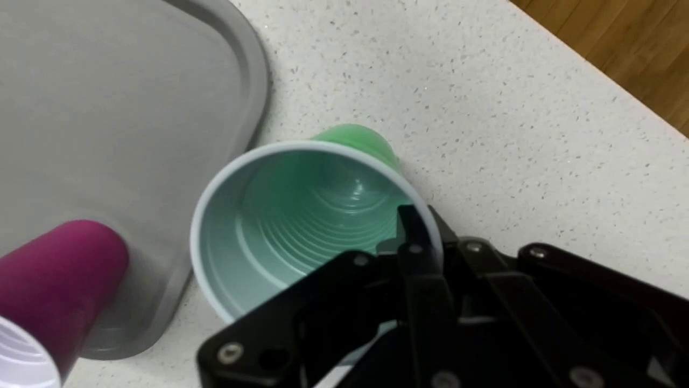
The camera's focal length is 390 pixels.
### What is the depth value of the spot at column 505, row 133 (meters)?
0.296m.

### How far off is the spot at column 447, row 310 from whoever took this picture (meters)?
0.092m.

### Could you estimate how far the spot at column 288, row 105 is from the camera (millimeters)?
283mm.

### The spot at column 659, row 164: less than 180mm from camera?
No.

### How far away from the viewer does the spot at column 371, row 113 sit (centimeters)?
28.7cm.

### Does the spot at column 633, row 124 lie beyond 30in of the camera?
No.

